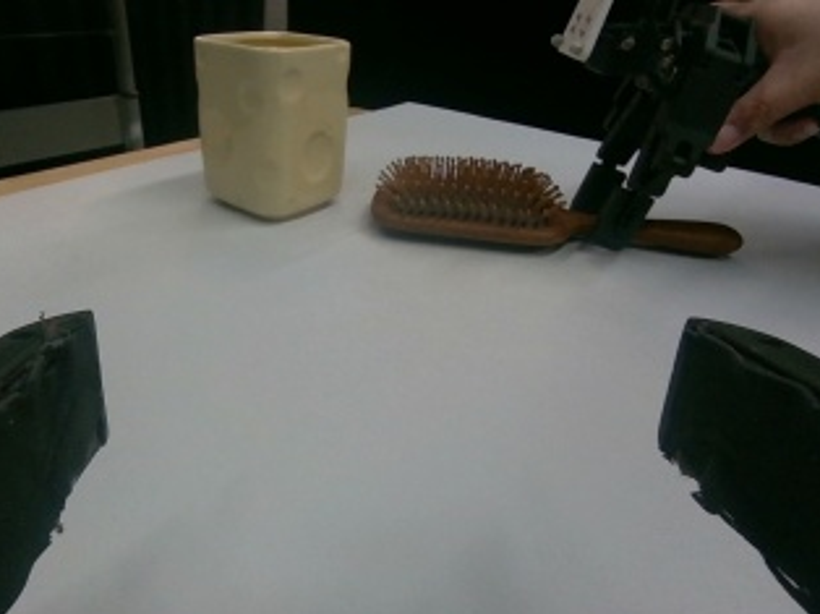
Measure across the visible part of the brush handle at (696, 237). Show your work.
Physical size ~ 6.6 cm
Opposite edges: (635, 237), (740, 237)
Apparent size = 740 - 635 = 105 px
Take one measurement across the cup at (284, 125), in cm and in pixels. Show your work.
Physical size ~ 9.9 cm
Opposite edges: (199, 125), (346, 125)
Apparent size = 346 - 199 = 147 px
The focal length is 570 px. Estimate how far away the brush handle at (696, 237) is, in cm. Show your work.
Distance from the camera = focal length * physical size / apparent size = 570 * 6.6 / 105 = 35.8 cm
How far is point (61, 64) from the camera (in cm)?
176.5
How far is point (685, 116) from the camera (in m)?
0.303
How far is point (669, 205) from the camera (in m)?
0.452
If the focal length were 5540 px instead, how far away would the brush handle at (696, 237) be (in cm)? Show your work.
Distance from the camera = focal length * physical size / apparent size = 5540 * 6.6 / 105 = 348.2 cm
